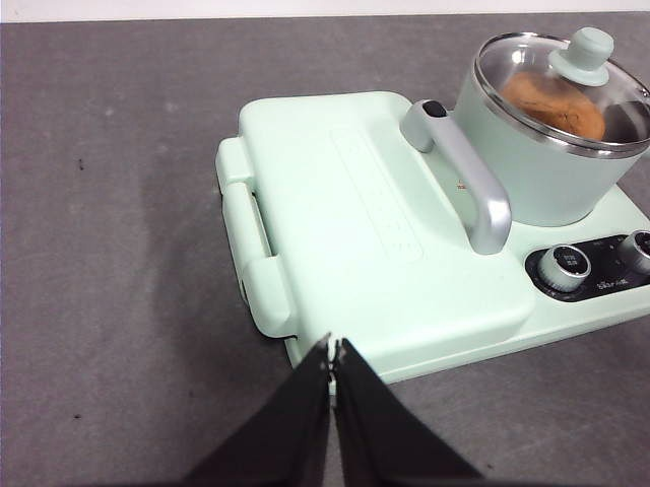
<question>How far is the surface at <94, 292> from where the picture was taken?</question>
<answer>36.6 cm</answer>
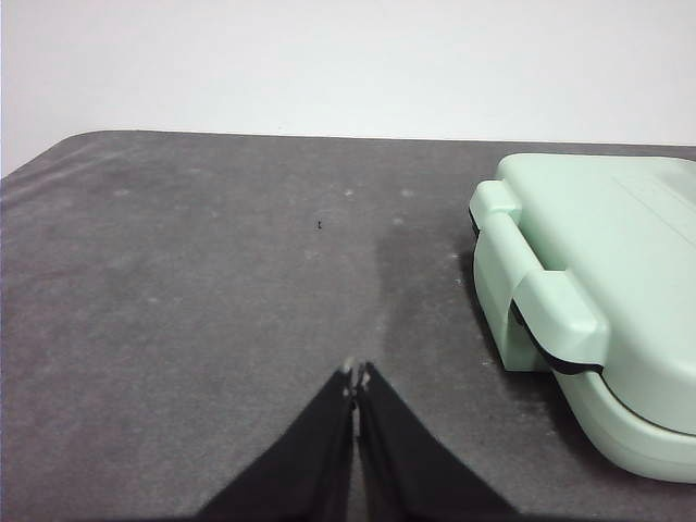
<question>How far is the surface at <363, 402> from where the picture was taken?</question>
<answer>10.0 cm</answer>
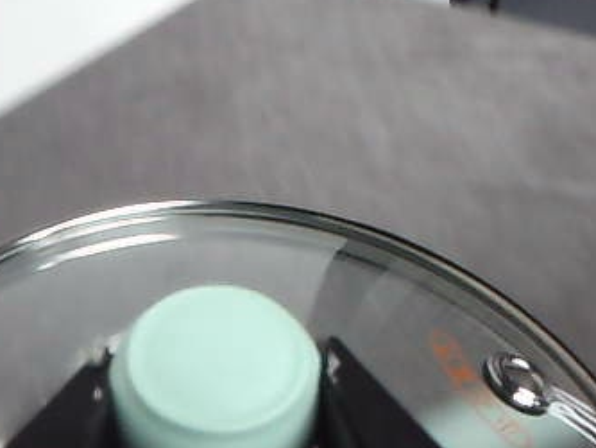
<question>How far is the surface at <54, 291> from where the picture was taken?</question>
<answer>17.0 cm</answer>
